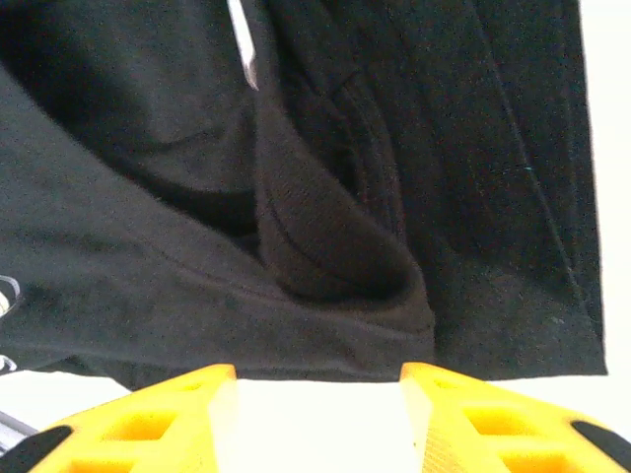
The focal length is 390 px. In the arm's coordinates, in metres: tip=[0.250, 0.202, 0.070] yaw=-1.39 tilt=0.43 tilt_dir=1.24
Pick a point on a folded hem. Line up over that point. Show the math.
Folded hem: pixel (336, 296)
Going straight down, the gripper lands at: (353, 327)
Gap right in the picture ≈ -0.007 m
Gap up in the picture ≈ 0.007 m
Picture right, in the arm's axes = (cos(yaw), sin(yaw)) = (cos(-1.39), sin(-1.39)) = (0.180, -0.984)
Picture up, in the arm's axes = (-sin(yaw), cos(yaw)) = (0.984, 0.180)
Move = gap right · picture right + gap up · picture up = -0.007 · (0.180, -0.984) + 0.007 · (0.984, 0.180) = (0.006, 0.008) m
New position = tip + move = (0.250, 0.202) + (0.006, 0.008) = (0.256, 0.210) m
Length of the move = √(0.006² + 0.008²) = 0.010 m
Already lined up (within 0.02 m)? 0.010 < 0.02, so yes
